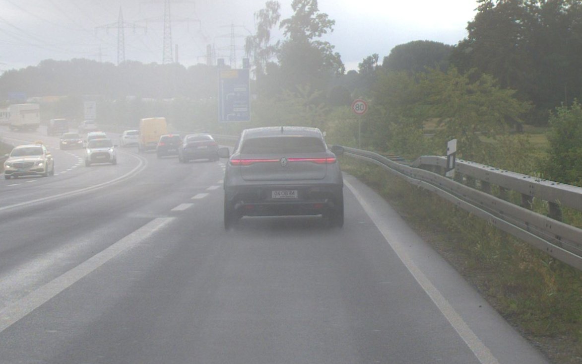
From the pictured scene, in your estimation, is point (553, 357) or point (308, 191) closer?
point (553, 357)

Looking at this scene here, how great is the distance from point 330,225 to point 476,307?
31.7 ft

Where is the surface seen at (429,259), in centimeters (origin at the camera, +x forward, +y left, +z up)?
(1878, -153, -85)

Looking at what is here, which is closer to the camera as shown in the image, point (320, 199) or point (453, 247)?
point (453, 247)

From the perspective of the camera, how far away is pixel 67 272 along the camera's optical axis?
17653 mm

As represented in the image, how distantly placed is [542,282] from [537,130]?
57.6 meters

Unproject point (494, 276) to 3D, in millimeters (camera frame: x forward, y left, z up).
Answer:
(17245, -2069, -950)

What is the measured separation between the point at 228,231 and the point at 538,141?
50.2 metres

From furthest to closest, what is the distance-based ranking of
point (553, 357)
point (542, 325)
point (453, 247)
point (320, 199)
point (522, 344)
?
point (320, 199), point (453, 247), point (542, 325), point (522, 344), point (553, 357)

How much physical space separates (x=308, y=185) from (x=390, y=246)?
3284 mm

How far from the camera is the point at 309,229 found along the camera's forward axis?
2436 centimetres

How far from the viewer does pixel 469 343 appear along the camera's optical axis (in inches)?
464

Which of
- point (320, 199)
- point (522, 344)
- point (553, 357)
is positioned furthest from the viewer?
point (320, 199)

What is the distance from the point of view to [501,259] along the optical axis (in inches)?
708

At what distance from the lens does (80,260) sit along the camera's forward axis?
19162mm

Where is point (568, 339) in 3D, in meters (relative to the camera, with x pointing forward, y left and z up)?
(12.16, -1.98, -1.11)

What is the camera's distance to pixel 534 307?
1398cm

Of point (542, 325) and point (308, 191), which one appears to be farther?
point (308, 191)

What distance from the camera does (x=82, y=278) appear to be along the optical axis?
17059 mm

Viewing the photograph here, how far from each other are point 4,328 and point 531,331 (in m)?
3.89

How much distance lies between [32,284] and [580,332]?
603cm

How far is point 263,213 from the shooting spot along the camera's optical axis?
2365 cm

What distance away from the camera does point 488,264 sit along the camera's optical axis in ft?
58.6
